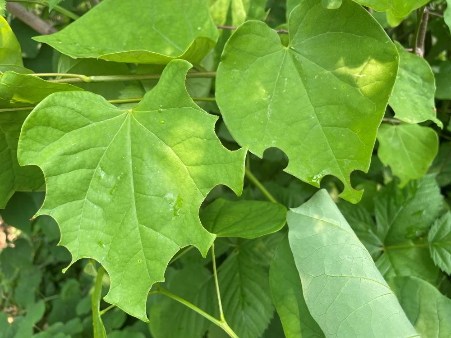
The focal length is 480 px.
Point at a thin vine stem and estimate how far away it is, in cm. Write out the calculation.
Pixel: (113, 78)
Endpoints: (29, 74), (214, 75)
Size in pixels = √((214 − 29)² + (75 − 74)²) = 185 px
Physical size ≈ 8.7 cm
Distance = focal length × physical size ÷ size in pixels = 480 × 8.7 ÷ 185 = 22.6 cm
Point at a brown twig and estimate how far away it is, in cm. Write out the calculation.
Pixel: (234, 27)
Endpoints: (217, 25), (288, 32)
Size in pixels = √((288 − 217)² + (32 − 25)²) = 71 px
Physical size ≈ 3.5 cm
Distance = focal length × physical size ÷ size in pixels = 480 × 3.5 ÷ 71 = 23.7 cm
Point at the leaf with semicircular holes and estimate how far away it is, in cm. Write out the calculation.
Pixel: (130, 179)
Endpoints: (103, 98), (146, 319)
Size in pixels = √((146 − 103)² + (319 − 98)²) = 225 px
Physical size ≈ 9.1 cm
Distance = focal length × physical size ÷ size in pixels = 480 × 9.1 ÷ 225 = 19.4 cm
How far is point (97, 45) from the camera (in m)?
0.225
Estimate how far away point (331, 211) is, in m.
0.219
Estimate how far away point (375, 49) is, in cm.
20.0
